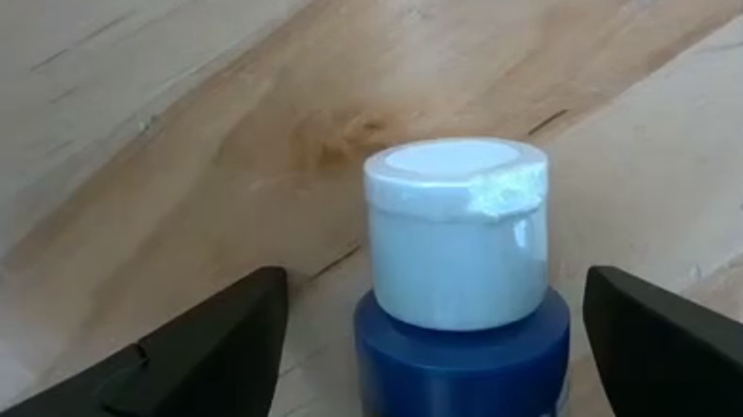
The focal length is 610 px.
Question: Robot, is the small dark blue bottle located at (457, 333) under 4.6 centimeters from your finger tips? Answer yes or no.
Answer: yes

